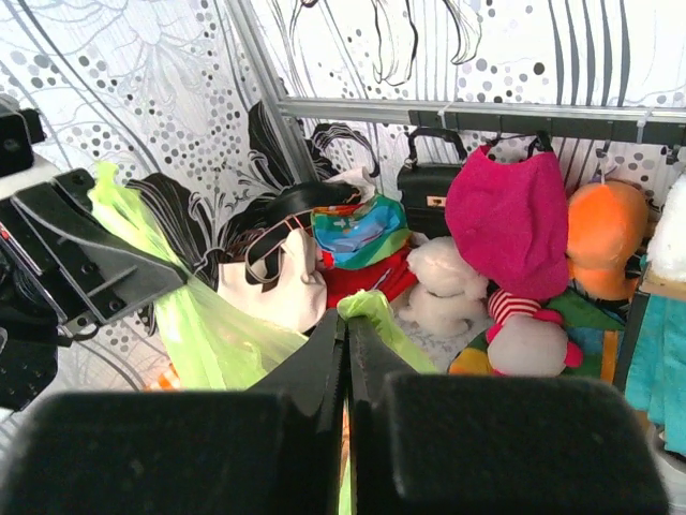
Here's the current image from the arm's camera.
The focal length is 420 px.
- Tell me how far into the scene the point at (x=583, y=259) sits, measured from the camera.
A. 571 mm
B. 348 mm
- A
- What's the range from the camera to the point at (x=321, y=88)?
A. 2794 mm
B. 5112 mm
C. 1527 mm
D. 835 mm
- D
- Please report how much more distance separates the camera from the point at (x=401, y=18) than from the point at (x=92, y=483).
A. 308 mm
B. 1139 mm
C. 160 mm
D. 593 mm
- D
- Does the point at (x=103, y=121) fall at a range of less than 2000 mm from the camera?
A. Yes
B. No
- A
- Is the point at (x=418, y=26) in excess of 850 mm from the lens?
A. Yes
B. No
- B
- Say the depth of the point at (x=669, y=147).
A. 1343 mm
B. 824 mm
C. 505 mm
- C
